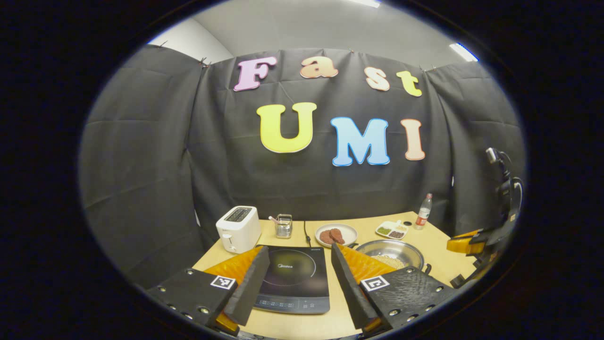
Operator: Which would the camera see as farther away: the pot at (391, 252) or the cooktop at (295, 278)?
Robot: The pot, I'd say.
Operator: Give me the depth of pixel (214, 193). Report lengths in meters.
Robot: It's roughly 0.906 meters from the lens.
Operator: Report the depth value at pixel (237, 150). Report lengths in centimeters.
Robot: Estimated at 86.5 centimeters.
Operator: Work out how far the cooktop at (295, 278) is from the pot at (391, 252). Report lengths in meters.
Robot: Roughly 0.431 meters.
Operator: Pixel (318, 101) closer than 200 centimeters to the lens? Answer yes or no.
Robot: yes
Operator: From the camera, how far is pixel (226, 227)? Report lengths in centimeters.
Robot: It's roughly 50.3 centimeters from the lens.
